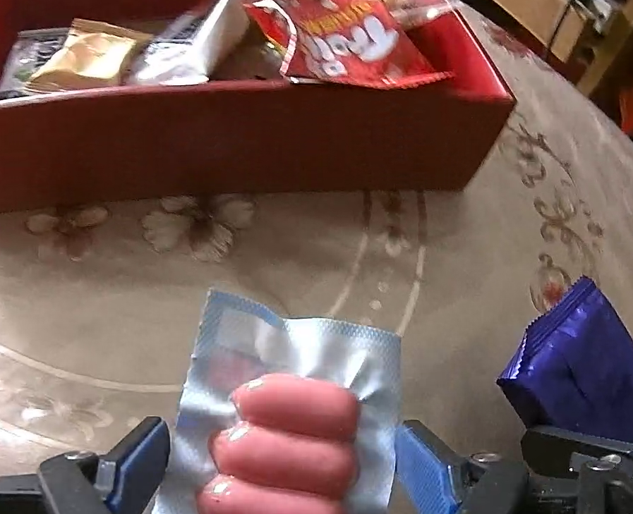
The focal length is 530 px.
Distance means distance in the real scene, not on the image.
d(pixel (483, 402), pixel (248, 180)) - 14.7 centimeters
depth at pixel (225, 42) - 25.6 centimeters
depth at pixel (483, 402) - 21.6 centimeters
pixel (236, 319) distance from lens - 15.2 centimeters
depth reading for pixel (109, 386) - 19.1 centimeters
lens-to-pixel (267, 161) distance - 23.7 centimeters
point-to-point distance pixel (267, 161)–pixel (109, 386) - 12.0 centimeters
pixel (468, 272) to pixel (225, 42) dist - 17.0 centimeters
